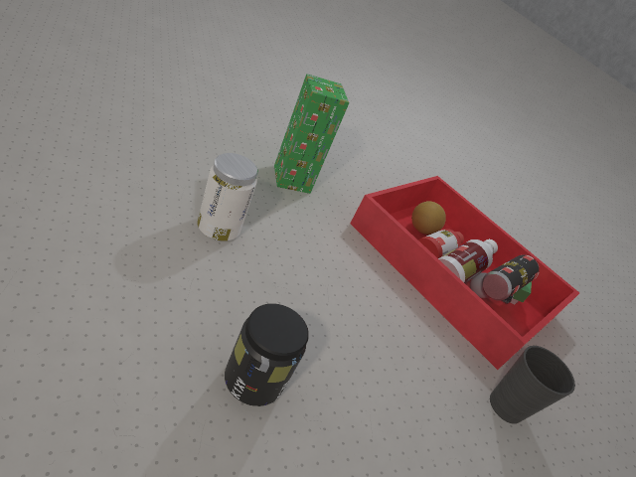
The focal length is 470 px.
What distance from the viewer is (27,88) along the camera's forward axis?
0.905 meters

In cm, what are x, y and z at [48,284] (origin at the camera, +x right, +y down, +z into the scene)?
(-35.0, 6.0, 61.3)

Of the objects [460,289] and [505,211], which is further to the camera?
[505,211]

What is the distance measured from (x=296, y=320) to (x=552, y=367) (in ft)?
1.347

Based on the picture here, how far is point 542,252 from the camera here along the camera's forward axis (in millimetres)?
1144

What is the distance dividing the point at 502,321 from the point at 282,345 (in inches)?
16.24

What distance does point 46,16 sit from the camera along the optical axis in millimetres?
1146

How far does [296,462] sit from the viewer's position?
555 mm

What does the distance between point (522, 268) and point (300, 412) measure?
48.8 cm

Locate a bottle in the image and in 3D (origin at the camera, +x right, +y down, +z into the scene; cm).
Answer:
(470, 258), at (27.8, 3.7, 86.2)

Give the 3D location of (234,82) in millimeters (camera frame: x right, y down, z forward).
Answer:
(-220, -407, 1238)

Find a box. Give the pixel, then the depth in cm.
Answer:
(310, 133), 88.3 cm

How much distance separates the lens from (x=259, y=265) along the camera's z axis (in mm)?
774

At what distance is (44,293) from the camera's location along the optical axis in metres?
0.601

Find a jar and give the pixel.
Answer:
(265, 354)

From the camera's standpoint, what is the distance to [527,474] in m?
0.656

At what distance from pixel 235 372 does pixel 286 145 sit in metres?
0.507

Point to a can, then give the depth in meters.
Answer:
(510, 277), 0.810 meters

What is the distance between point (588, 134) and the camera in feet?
6.905

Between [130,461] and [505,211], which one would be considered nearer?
[130,461]

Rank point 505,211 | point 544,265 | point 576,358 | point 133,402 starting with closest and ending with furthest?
point 133,402
point 576,358
point 544,265
point 505,211
